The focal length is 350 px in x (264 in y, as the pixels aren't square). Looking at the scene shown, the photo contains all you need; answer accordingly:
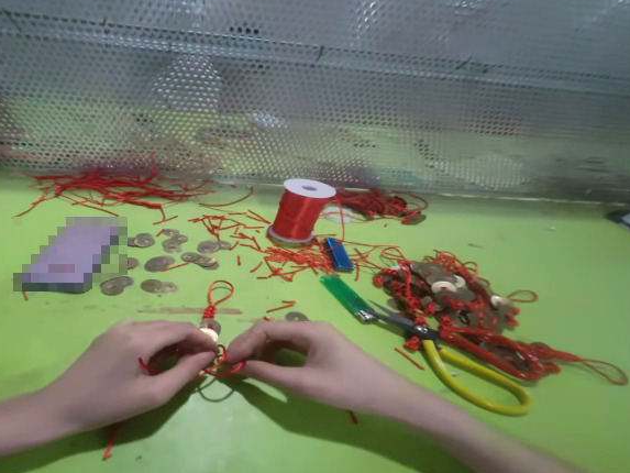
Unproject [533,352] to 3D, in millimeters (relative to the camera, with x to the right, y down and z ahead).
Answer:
(208, 155, 414)

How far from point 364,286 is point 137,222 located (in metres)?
0.320

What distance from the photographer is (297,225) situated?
50.1 cm

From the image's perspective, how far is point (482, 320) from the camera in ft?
1.415

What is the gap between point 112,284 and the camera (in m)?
0.323

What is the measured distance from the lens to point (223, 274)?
39.7cm

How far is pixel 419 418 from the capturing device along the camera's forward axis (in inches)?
9.26

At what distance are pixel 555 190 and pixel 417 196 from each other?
0.392 m

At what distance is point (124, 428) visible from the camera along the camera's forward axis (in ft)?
0.672

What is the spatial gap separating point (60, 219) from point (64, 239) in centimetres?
6.5

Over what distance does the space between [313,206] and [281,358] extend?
264mm

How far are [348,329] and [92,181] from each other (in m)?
0.486

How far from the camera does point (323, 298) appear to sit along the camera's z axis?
1.327 feet

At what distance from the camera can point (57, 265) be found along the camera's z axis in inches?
12.67

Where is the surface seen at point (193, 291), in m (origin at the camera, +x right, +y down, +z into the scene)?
(-0.128, 0.079, 0.353)

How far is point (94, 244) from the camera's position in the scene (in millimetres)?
367

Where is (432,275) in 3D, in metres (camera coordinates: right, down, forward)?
(0.129, 0.061, 0.459)
